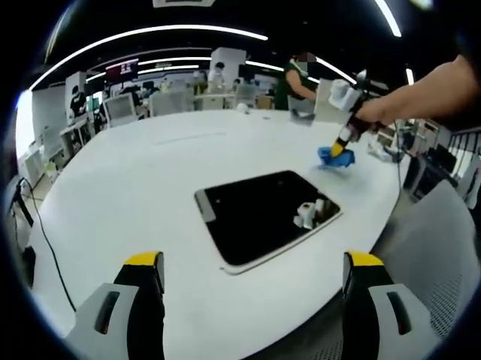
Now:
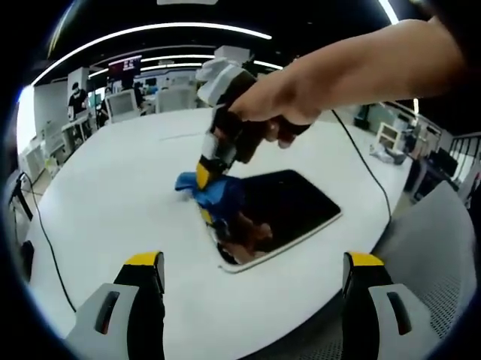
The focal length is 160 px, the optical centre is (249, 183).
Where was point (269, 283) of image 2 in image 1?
[270, 283]
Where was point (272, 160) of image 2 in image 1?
[270, 162]
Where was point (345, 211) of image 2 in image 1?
[344, 210]
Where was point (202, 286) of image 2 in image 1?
[204, 288]
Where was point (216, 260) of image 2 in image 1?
[217, 262]
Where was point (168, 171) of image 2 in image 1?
[168, 175]
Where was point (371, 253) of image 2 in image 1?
[371, 252]
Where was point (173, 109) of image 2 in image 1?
[169, 112]
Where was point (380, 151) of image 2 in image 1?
[379, 150]
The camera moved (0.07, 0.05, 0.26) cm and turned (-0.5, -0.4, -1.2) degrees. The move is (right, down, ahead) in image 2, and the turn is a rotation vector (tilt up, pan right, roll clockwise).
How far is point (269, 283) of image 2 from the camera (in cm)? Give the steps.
In image 1: (270, 283)
Lens distortion: too large to triangulate
Depth ≈ 15.1 cm
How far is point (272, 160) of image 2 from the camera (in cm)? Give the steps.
In image 1: (270, 162)
Lens distortion: small
Corrected for the turn = (270, 162) rotated by (0.5, 0.4, 1.2) degrees = (272, 161)
Parallax in y = 161 − 160 = 1 px, too small to triangulate
Depth ≈ 40.5 cm
